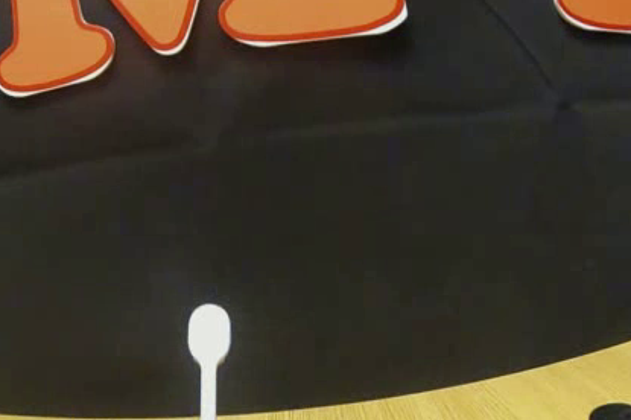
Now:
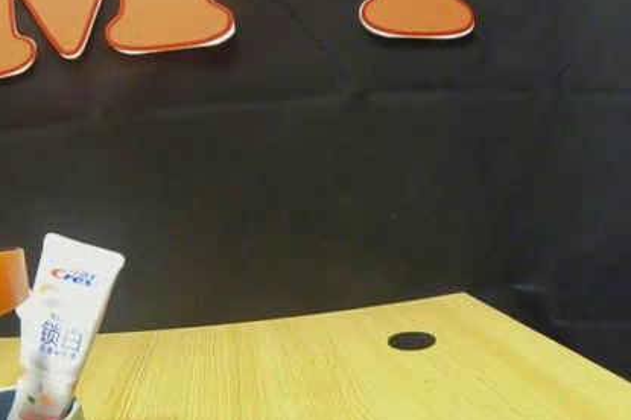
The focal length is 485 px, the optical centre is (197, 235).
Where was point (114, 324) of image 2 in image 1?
[232, 405]
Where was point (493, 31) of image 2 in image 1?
out of view
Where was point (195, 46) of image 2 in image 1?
[354, 35]
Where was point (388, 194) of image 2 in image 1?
[587, 236]
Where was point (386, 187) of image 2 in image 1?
[586, 228]
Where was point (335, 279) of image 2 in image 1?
[519, 345]
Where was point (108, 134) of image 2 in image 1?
[233, 164]
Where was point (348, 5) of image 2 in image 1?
out of view
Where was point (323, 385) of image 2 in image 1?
out of view
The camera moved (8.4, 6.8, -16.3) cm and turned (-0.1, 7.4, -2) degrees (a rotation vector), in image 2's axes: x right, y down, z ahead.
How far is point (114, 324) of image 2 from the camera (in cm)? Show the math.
In image 1: (232, 405)
Lens distortion: too large to triangulate
Estimated depth ≈ 62.4 cm
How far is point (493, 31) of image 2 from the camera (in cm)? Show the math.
In image 1: out of view, so can't triangulate
Estimated depth ≈ 47.0 cm
